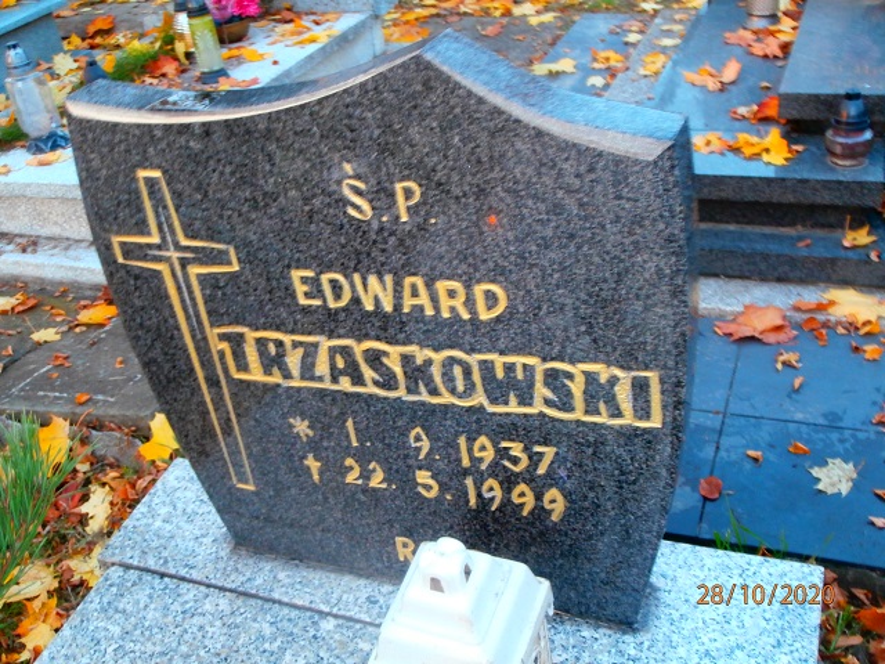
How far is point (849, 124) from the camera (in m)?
1.968
